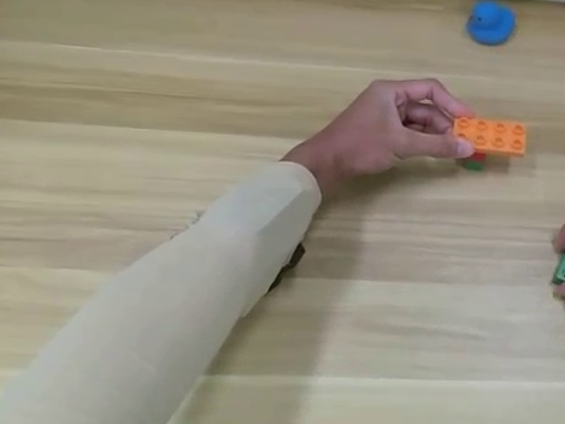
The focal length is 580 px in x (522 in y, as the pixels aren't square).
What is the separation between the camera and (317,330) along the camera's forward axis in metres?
0.475

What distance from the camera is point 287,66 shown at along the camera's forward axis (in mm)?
586

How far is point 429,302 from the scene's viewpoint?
463 mm

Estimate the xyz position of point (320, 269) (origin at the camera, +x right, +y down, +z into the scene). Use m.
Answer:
(0.030, 0.051, 0.496)

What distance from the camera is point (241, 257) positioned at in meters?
0.374

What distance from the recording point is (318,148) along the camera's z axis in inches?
18.00

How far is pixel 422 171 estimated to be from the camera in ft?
1.709

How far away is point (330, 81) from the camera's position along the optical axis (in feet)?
1.872

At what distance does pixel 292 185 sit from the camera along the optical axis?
41.0cm

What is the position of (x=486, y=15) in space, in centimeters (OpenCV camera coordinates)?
(18.9, -21.6, 53.6)

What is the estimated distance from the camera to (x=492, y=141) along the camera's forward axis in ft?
1.525
